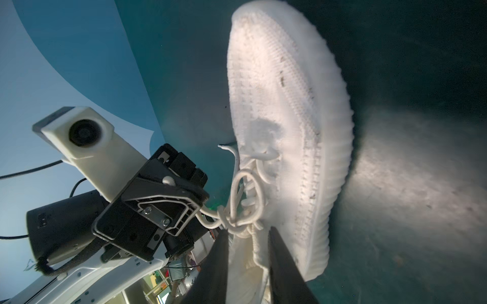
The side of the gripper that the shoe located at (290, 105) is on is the right.
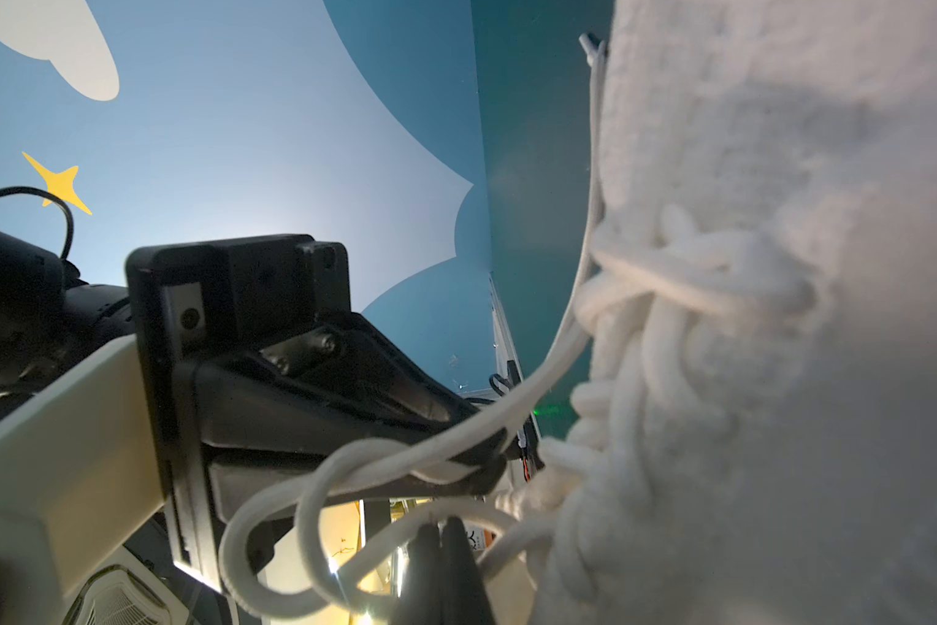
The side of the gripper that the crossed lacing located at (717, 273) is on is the right.
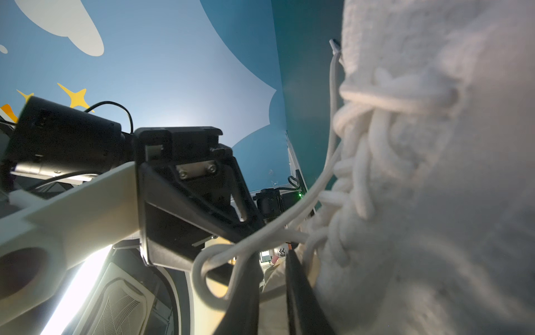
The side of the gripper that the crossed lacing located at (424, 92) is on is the right.
